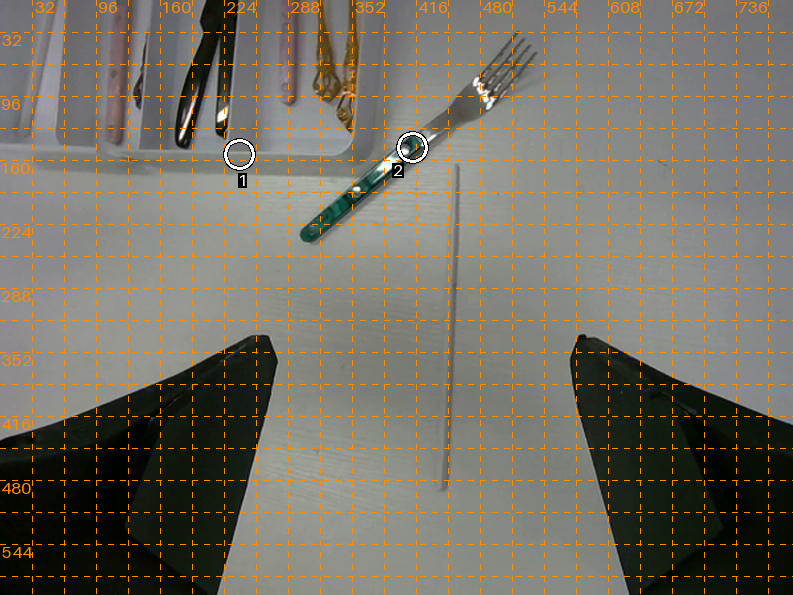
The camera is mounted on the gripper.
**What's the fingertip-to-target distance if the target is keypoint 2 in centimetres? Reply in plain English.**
Around 25.3 cm to keypoint 2.

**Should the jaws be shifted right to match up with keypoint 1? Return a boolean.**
false

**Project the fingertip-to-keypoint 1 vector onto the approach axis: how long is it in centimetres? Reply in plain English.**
Something like 23.6 cm.

